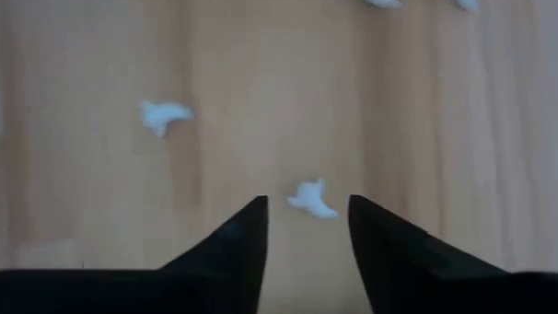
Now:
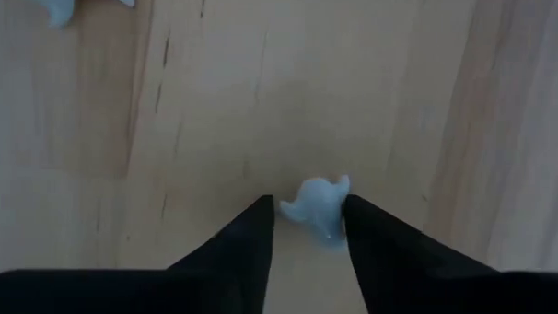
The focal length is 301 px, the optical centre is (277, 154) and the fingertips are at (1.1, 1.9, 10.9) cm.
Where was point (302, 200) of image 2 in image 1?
[300, 195]
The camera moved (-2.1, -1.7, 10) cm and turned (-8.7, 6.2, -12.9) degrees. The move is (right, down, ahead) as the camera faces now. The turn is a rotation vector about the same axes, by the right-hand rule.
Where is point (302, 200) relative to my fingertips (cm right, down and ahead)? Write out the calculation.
Same point in image 1: (300, 195)
Lens distortion: small
With the camera's turn undone = (300, 195) rotated by (8.7, -6.2, 12.9) degrees = (263, 150)
Shift in y = 150 − 200 = -50 px
Pixels from centre = 150 − 154 = -4 px
Depth = (focal length × move down − pixels from centre × move ahead) / shift = (301 × (-1.7) − (-4) × 10) / (-50) = (-511.7 − (-40)) / (-50) = -471.7 / (-50) = 9.4 cm
Right of the camera = (x − centre x) × depth / focal length = (302 − 277) × 9.4 / 301 = 0.8 cm
Down from the camera = (y − centre y) × depth / focal length = (200 − 154) × 9.4 / 301 = 1.4 cm
From the fingertips = (right, down, depth) − fingertips = (0.8, 1.4, 9.4) − (1.1, 1.9, 10.9) = (-0.3, -0.5, -1.5) cm
Between the fingers? yes
